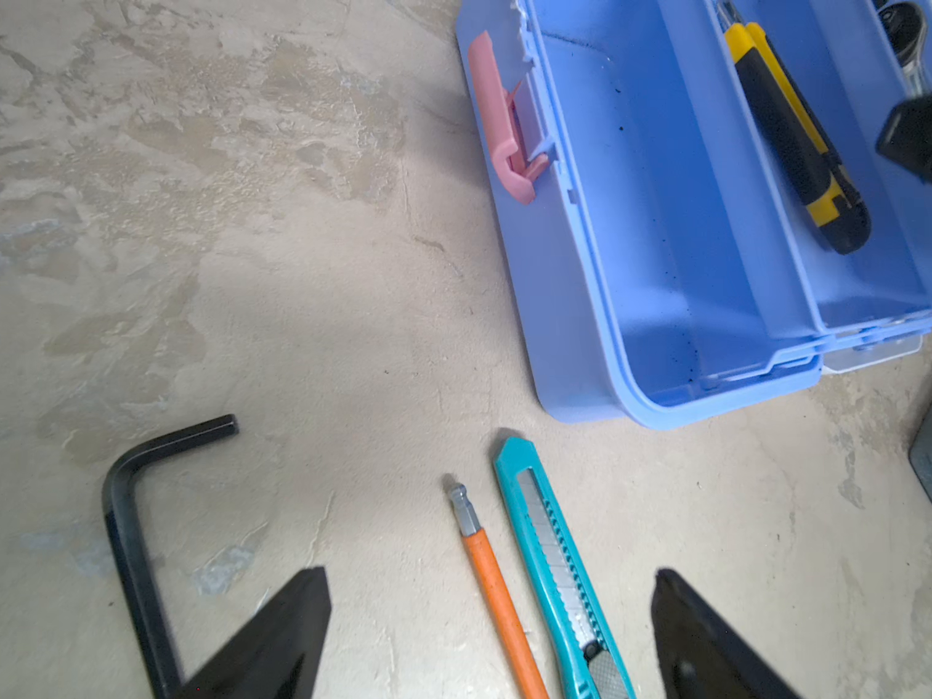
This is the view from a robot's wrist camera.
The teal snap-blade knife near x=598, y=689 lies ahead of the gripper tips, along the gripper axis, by 43 mm.
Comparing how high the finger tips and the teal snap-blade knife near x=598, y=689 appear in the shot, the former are higher.
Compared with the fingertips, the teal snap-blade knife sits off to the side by 53 mm to the right.
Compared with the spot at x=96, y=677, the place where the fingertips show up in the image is higher.
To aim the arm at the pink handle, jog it 6 mm to the right and 99 mm up.
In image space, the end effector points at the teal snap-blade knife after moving down.
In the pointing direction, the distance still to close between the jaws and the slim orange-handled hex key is 68 mm.
